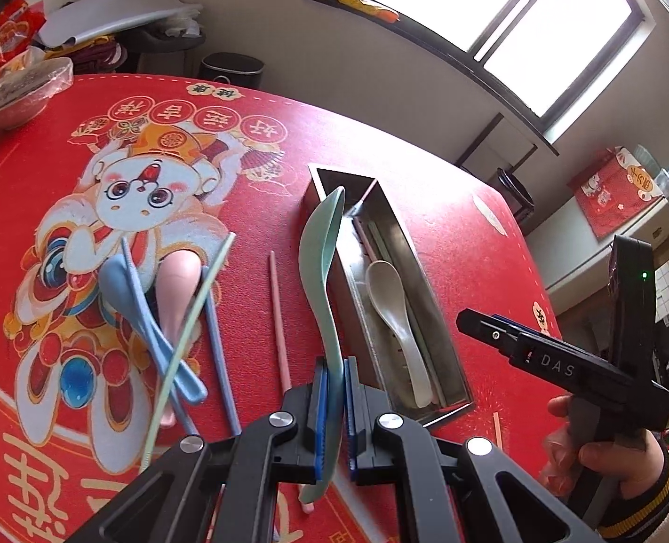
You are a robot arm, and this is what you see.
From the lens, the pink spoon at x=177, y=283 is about 0.196 m away.
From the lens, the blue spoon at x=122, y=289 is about 0.168 m away.
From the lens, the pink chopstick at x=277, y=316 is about 0.231 m away.
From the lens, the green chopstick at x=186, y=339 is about 0.176 m away.
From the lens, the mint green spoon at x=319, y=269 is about 0.116 m away.
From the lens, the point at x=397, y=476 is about 0.061 m away.
